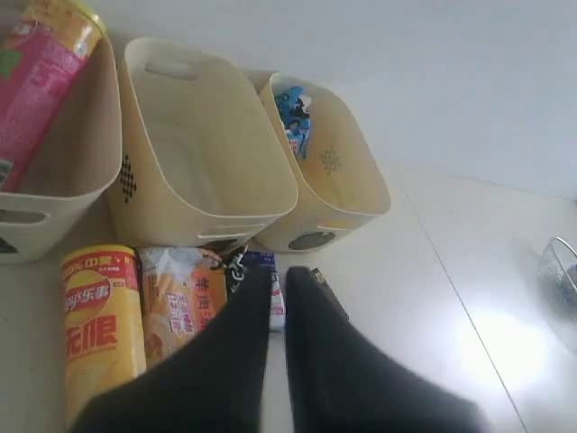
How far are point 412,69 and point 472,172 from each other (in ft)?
1.906

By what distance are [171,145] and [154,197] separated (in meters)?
0.230

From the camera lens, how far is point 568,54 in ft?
2.763

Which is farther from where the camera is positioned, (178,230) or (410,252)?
(410,252)

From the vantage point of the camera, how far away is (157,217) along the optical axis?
43.7 centimetres

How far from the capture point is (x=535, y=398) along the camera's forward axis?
879 millimetres

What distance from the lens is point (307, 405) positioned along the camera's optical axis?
0.062m

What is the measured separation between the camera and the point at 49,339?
415 millimetres

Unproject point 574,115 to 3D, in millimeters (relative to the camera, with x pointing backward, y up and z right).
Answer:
(-1084, 197, 697)

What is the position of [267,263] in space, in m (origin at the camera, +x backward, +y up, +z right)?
(-0.561, -0.085, -0.024)

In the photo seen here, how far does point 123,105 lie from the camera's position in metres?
0.455

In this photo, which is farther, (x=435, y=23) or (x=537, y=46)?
(x=537, y=46)

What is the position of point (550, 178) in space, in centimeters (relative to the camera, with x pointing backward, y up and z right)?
(-144.8, 6.0, 85.3)

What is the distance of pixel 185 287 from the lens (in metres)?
0.465

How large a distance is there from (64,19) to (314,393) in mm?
461

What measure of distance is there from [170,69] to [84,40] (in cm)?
12.7

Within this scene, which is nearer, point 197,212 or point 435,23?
point 197,212

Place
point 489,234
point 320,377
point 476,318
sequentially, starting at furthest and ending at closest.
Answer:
point 489,234, point 476,318, point 320,377

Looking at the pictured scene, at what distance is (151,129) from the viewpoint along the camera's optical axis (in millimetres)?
628

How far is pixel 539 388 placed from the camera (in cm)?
90.9

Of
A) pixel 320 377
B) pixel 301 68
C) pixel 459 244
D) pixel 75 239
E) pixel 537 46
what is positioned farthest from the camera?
pixel 459 244

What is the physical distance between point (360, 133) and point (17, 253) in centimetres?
48.7

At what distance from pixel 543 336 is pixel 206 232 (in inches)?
37.37
